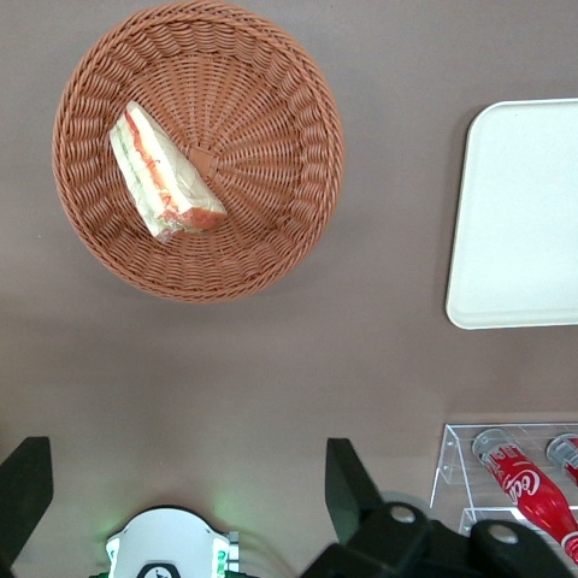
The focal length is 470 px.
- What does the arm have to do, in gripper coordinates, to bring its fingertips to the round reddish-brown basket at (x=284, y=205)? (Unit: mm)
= right: 78; up: 91; forward: 377
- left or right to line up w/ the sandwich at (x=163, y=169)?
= left
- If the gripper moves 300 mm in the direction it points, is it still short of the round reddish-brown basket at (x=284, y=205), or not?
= Yep
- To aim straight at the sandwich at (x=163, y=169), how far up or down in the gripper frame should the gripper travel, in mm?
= up: 122
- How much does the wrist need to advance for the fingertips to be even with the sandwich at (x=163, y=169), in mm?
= 288
